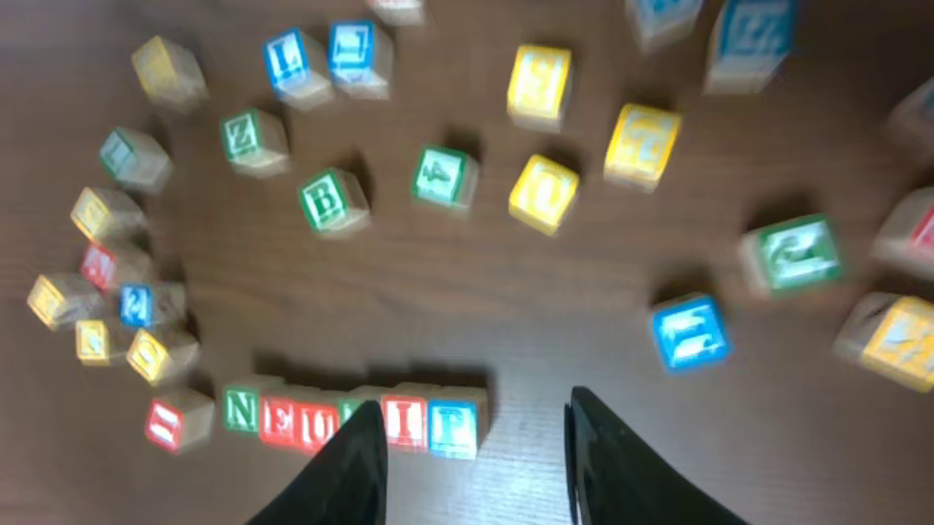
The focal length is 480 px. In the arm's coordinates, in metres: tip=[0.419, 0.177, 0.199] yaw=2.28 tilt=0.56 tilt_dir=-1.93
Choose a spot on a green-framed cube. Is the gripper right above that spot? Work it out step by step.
Green-framed cube: pixel (445, 169)
Spot straight below the gripper: (560, 337)
Gap right in the picture ≈ -0.062 m
Gap up in the picture ≈ 0.098 m
Picture right, in the arm's axes = (cos(yaw), sin(yaw)) = (cos(2.28), sin(2.28)) = (-0.651, 0.759)
Picture up, in the arm's axes = (-sin(yaw), cos(yaw)) = (-0.759, -0.651)
Move = gap right × picture right + gap up × picture up = -0.062 × (-0.651, 0.759) + 0.098 × (-0.759, -0.651) = (-0.034, -0.111) m
Target = tip + move = (0.419, 0.177) + (-0.034, -0.111) = (0.385, 0.066) m
Distance to move = √((-0.034)² + (-0.111)²) = 0.116 m
Lined up (within 0.02 m)? 0.116 ≥ 0.02, so no
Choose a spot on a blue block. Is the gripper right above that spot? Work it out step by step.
Blue block: pixel (689, 330)
Spot straight below the gripper: (560, 337)
Gap right in the picture ≈ 0.067 m
Gap up in the picture ≈ 0.009 m
Picture right, in the arm's axes = (cos(yaw), sin(yaw)) = (cos(2.28), sin(2.28)) = (-0.651, 0.759)
Picture up, in the arm's axes = (-sin(yaw), cos(yaw)) = (-0.759, -0.651)
Move = gap right × picture right + gap up × picture up = 0.067 × (-0.651, 0.759) + 0.009 × (-0.759, -0.651) = (-0.050, 0.045) m
Target = tip + move = (0.419, 0.177) + (-0.050, 0.045) = (0.369, 0.222) m
Distance to move = √((-0.050)² + 0.045²) = 0.067 m
Lined up (within 0.02 m)? 0.067 ≥ 0.02, so no
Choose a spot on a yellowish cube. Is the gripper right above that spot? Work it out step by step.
Yellowish cube: pixel (543, 194)
Spot straight below the gripper: (560, 337)
Gap right in the picture ≈ -0.006 m
Gap up in the picture ≈ 0.080 m
Picture right, in the arm's axes = (cos(yaw), sin(yaw)) = (cos(2.28), sin(2.28)) = (-0.651, 0.759)
Picture up, in the arm's axes = (-sin(yaw), cos(yaw)) = (-0.759, -0.651)
Move = gap right × picture right + gap up × picture up = -0.006 × (-0.651, 0.759) + 0.080 × (-0.759, -0.651) = (-0.057, -0.057) m
Target = tip + move = (0.419, 0.177) + (-0.057, -0.057) = (0.362, 0.120) m
Distance to move = √((-0.057)² + (-0.057)²) = 0.081 m
Lined up (within 0.02 m)? 0.081 ≥ 0.02, so no
